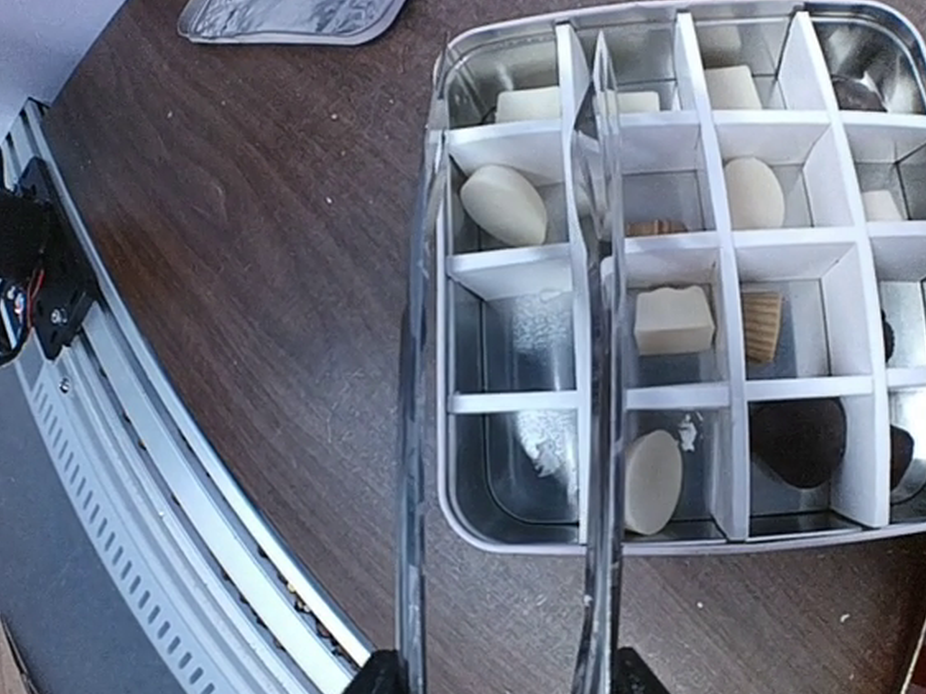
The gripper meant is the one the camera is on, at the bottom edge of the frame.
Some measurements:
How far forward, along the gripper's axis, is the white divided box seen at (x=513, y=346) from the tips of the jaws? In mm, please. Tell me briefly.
The white divided box: 143 millimeters.
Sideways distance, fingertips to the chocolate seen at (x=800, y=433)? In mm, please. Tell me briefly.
Just about 100 millimeters right.
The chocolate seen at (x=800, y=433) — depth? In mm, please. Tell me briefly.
Maybe 167 millimeters.
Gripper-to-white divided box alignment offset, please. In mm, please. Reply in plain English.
5 millimeters right and 9 millimeters up to line up with the white divided box.
